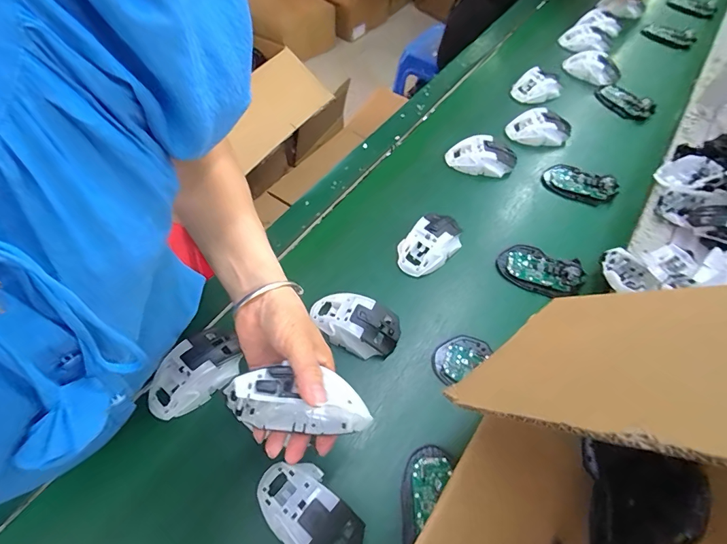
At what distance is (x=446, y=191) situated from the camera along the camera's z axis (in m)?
0.652

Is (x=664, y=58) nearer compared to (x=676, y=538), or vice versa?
(x=676, y=538)

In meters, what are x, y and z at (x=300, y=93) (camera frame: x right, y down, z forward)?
(-0.164, -0.465, 1.036)

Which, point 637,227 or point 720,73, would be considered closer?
point 637,227

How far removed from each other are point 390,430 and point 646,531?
0.821ft

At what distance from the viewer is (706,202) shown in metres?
0.601

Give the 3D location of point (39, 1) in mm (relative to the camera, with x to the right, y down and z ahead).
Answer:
(-125, -105, 155)

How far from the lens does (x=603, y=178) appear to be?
63.4cm

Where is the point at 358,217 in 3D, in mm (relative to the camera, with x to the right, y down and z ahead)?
(-8, -94, 687)

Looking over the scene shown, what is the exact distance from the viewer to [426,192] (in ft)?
2.134

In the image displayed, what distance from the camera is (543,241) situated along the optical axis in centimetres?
58.8

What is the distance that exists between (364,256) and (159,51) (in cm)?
52.1

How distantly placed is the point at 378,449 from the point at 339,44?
219.1cm

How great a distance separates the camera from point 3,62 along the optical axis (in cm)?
15.3

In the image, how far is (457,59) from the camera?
33.39 inches

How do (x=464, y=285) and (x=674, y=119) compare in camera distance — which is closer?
(x=464, y=285)

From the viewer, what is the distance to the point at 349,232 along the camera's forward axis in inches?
27.52

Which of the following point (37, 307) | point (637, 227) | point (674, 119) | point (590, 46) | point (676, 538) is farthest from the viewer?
point (590, 46)

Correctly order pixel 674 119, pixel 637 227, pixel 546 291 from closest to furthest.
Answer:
1. pixel 546 291
2. pixel 637 227
3. pixel 674 119

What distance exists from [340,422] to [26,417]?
0.681ft

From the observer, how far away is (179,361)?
0.449 meters

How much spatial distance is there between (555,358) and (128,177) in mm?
397

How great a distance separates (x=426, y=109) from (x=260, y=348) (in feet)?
1.991
